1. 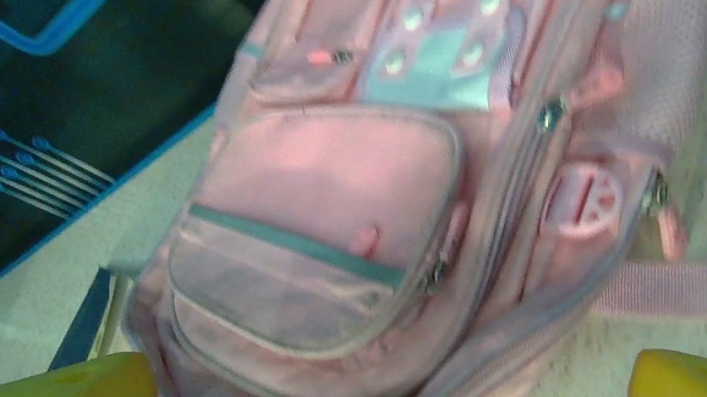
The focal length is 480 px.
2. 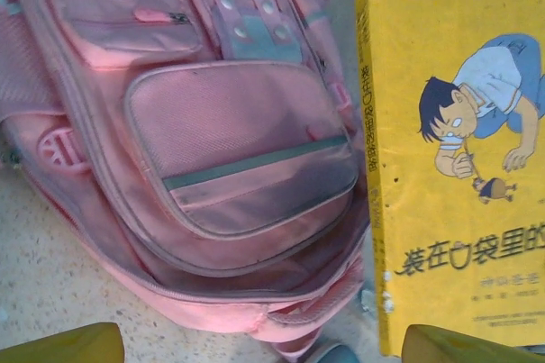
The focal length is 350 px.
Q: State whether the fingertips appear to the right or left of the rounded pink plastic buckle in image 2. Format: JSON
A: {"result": "right"}
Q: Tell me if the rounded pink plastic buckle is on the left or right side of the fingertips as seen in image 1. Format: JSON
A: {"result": "right"}
